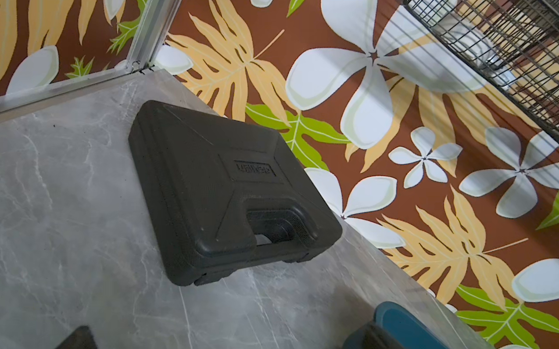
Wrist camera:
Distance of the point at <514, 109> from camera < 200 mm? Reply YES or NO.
NO
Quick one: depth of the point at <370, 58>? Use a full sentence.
In this image, the depth of the point at <370, 58> is roughly 480 mm.
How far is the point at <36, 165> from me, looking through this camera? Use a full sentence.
The point at <36, 165> appears at a camera distance of 236 mm.
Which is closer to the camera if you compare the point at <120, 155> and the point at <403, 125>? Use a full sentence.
In the depth comparison of the point at <120, 155> and the point at <403, 125>, the closer one is the point at <120, 155>.
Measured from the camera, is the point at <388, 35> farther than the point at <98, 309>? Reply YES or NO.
YES
